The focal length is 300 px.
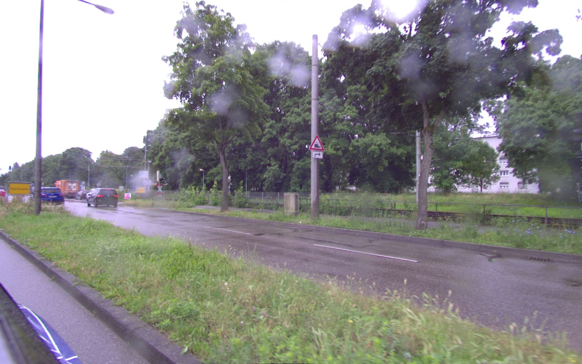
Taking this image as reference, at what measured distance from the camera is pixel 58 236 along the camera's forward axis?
727 centimetres

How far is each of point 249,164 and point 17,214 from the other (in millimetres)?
26461

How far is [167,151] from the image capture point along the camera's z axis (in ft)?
189

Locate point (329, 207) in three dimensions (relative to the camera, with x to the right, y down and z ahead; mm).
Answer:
(2612, 1603, 18571)

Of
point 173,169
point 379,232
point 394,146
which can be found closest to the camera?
point 379,232

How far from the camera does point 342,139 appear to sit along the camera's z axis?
32.9 m

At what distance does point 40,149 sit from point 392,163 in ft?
109

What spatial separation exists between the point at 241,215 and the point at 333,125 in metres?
25.5

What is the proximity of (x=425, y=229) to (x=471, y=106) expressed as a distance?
522 centimetres

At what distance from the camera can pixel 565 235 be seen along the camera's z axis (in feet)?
27.2

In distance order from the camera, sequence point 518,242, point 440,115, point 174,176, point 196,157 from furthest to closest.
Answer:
point 174,176 > point 196,157 > point 440,115 > point 518,242

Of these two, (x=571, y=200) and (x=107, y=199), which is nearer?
(x=571, y=200)

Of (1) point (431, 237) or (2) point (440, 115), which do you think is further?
(2) point (440, 115)

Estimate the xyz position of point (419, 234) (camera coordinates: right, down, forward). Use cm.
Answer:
(450, 175, 1019)

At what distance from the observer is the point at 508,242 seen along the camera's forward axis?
8640 mm

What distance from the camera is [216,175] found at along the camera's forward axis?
4652 centimetres

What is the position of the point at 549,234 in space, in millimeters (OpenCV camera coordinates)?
(7621, 1498, 8752)

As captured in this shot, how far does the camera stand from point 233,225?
46.8 feet

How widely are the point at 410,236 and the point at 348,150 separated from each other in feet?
80.6

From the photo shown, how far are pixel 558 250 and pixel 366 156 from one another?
23.5 meters

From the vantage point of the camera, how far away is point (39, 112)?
42.1 feet

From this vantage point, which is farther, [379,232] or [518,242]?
[379,232]

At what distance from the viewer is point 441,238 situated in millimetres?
9605
